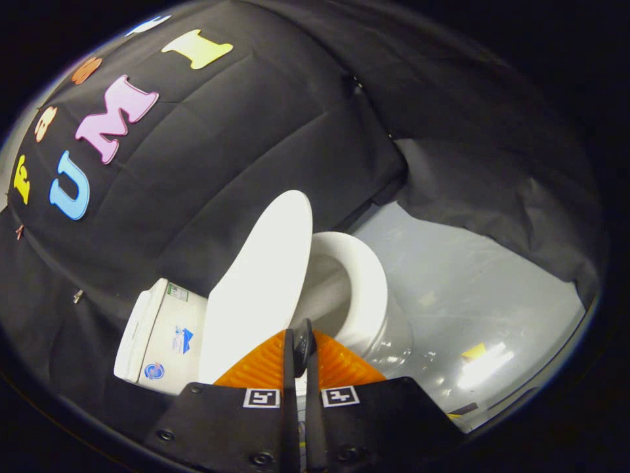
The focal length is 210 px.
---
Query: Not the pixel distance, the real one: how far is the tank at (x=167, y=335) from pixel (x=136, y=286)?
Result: approximately 34.5 in
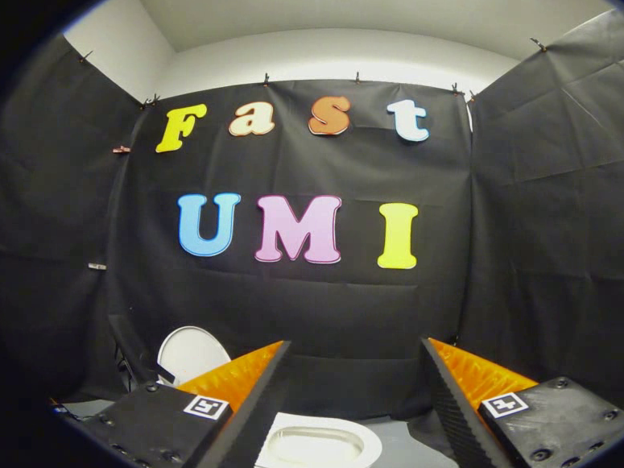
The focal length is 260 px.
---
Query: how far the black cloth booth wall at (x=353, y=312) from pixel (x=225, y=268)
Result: approximately 24.2 in
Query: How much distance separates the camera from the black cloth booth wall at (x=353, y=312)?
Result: approximately 41.1 in
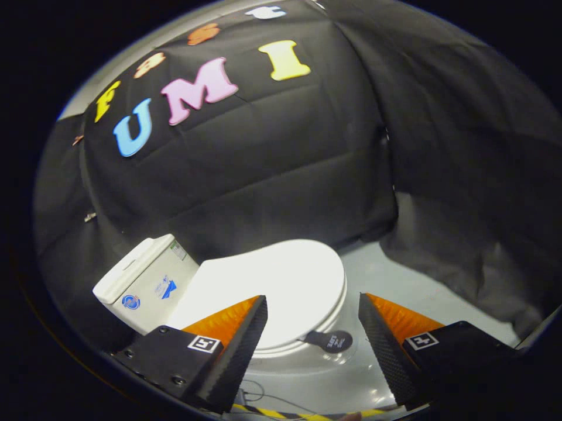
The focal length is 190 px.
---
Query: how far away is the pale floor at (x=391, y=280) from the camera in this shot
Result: approximately 28.0 in
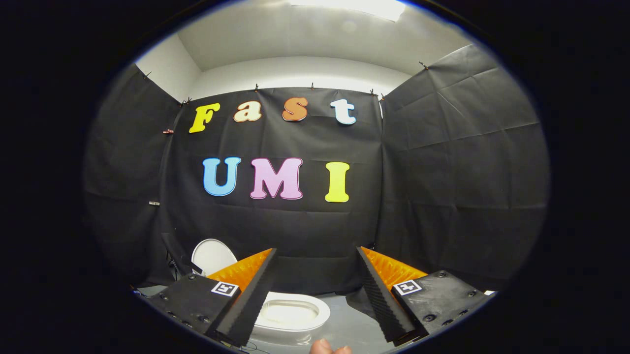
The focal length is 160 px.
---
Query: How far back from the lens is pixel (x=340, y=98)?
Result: approximately 47.0 in
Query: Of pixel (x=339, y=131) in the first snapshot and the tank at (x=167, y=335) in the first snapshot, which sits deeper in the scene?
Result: pixel (x=339, y=131) in the first snapshot
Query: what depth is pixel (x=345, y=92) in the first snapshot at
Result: approximately 26.2 in
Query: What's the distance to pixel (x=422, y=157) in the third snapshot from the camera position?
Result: approximately 22.9 in
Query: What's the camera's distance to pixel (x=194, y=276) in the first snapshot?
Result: approximately 39.5 in
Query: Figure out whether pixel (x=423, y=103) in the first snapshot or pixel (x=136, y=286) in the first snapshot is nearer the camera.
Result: pixel (x=423, y=103) in the first snapshot
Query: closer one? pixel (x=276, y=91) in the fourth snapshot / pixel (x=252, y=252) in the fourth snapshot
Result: pixel (x=252, y=252) in the fourth snapshot
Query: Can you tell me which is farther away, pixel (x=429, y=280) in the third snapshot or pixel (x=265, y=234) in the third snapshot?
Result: pixel (x=265, y=234) in the third snapshot
